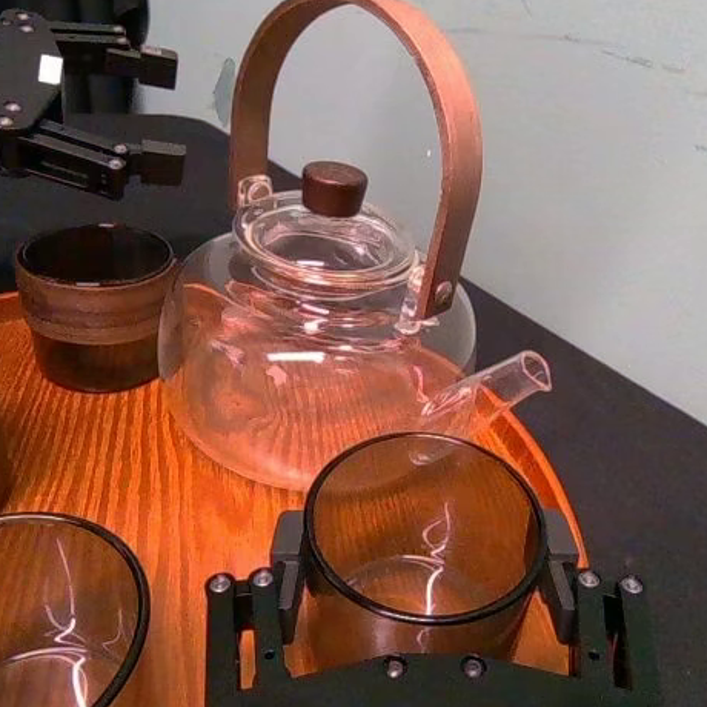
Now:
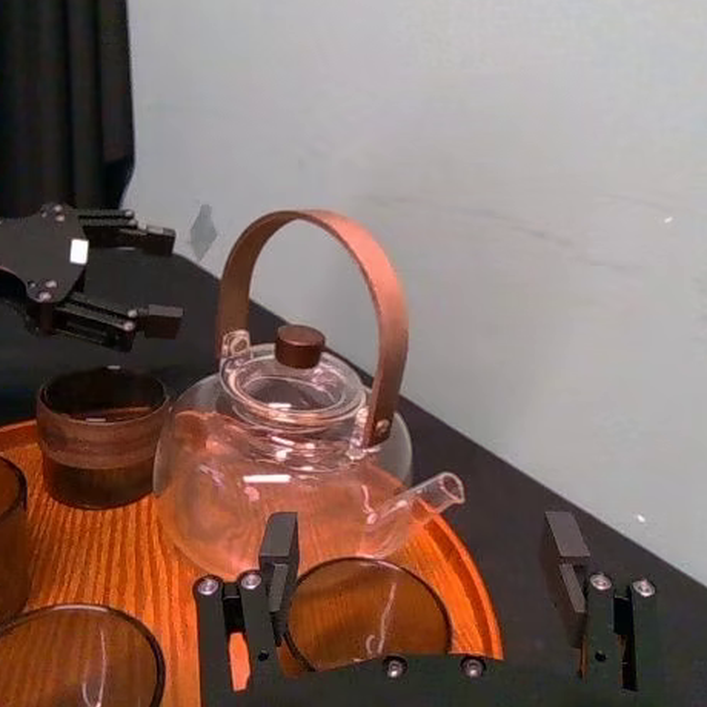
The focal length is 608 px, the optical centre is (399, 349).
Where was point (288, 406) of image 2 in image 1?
[320, 265]
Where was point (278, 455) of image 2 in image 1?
[309, 327]
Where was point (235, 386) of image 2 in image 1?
[253, 241]
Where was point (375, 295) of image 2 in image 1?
[439, 101]
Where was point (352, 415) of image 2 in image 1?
[403, 278]
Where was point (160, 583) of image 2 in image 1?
[170, 480]
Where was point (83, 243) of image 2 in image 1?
[57, 60]
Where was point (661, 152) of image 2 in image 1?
out of view
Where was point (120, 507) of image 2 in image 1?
[125, 391]
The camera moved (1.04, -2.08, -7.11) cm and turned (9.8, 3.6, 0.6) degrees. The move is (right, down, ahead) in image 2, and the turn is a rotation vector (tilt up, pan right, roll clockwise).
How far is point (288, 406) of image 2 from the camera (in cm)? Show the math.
In image 1: (320, 265)
Lens distortion: small
Corrected for the turn = (320, 265) rotated by (-9.8, -3.6, -0.6) degrees = (281, 370)
Parallax in y = 370 − 406 = -36 px
Pixels from centre = 370 − 349 = 21 px
Depth = (focal length × move down − pixels from centre × move ahead) ÷ parallax = (608 × (-2.08) − 21 × (-7.11)) ÷ (-36) = (-1264.64 − (-149.31)) ÷ (-36) = -1115.33 ÷ (-36) = 31.0 cm
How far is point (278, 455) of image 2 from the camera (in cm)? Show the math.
In image 1: (309, 327)
Lens distortion: small
Corrected for the turn = (309, 327) rotated by (-9.8, -3.6, -0.6) degrees = (269, 433)
Parallax in y = 433 − 455 = -22 px
Pixels from centre = 433 − 349 = 84 px
Depth = (focal length × move down − pixels from centre × move ahead) ÷ parallax = (608 × (-2.08) − 84 × (-7.11)) ÷ (-22) = (-1264.64 − (-597.24)) ÷ (-22) = -667.4 ÷ (-22) = 30.3 cm
